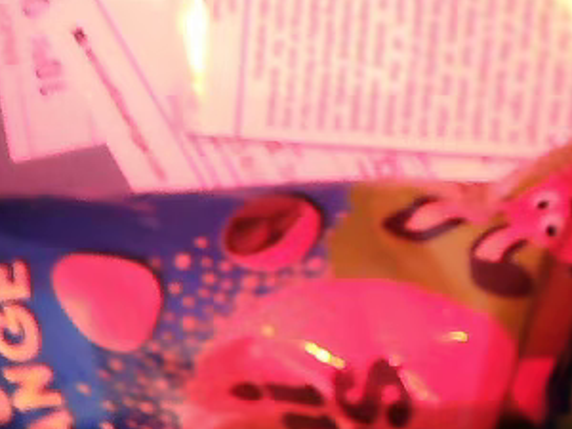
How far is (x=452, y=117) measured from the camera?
140 mm

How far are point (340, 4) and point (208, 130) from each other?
30 mm

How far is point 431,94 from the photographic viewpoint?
14.1 centimetres

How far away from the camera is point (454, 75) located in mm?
140

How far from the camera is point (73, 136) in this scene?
16.1cm

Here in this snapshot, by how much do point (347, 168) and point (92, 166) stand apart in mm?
47

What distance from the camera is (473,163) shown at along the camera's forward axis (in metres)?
0.139

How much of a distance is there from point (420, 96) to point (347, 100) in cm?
1.2

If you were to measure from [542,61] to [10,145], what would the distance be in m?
0.095

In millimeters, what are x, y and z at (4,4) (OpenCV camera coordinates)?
(-50, -37, 165)

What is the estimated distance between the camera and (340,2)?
5.73 inches

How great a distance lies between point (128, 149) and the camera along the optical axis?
0.516 feet

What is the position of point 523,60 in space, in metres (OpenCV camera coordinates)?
(0.037, -0.024, 0.137)

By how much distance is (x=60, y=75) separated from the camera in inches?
6.37

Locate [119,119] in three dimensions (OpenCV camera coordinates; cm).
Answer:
(-2.9, -1.6, 15.8)

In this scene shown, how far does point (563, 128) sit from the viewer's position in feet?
0.441
